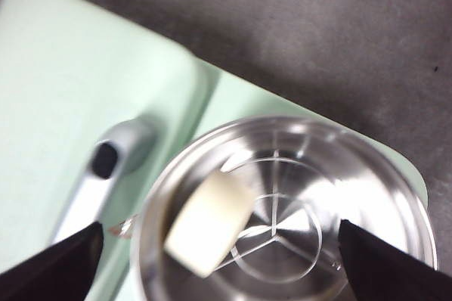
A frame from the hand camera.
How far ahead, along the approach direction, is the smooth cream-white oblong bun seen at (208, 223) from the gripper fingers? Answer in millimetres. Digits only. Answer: 59
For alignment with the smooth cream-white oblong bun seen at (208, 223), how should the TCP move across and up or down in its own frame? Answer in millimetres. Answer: left 7, down 35
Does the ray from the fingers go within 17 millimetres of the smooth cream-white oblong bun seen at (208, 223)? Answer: No
